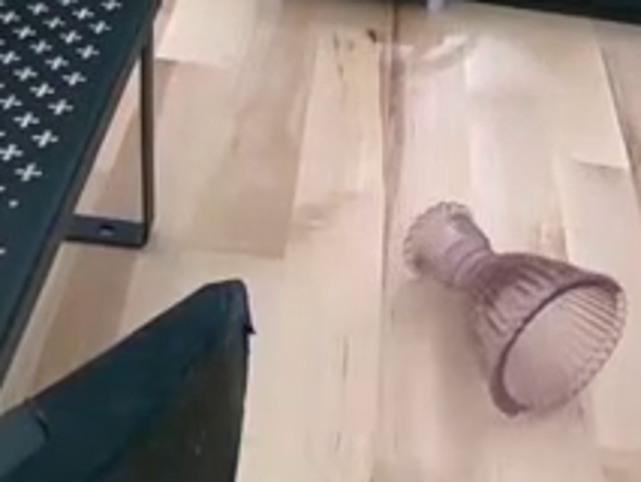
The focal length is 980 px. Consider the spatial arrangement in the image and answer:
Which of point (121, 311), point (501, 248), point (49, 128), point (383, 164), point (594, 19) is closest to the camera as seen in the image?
point (49, 128)

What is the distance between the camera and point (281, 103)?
0.54 metres

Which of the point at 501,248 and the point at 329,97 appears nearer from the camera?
the point at 501,248

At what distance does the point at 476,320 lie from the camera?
1.325 feet

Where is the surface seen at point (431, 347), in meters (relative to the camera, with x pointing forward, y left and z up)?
(0.429, -0.049, -0.046)

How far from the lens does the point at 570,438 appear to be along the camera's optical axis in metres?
0.40

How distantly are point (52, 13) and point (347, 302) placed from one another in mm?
182

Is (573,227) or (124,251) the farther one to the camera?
(573,227)

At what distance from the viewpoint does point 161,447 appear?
0.08 m

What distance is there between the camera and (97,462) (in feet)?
0.22

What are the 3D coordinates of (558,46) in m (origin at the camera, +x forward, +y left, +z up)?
(0.621, -0.156, 0.127)

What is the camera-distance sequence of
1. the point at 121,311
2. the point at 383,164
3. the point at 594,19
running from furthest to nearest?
the point at 594,19, the point at 383,164, the point at 121,311

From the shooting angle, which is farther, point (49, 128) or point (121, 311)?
point (121, 311)

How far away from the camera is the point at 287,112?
54.1cm

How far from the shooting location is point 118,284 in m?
0.44

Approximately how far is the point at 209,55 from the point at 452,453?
28.9 cm

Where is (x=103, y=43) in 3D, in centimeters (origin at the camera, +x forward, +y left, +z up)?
(33.1, 7.3, 6.7)

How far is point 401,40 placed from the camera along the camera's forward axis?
0.60 metres

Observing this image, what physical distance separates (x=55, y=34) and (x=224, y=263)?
0.15 metres

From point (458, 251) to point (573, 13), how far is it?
0.956 feet

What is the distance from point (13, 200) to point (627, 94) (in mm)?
426

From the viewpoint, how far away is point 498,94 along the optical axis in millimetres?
574

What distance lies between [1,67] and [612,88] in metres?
0.40
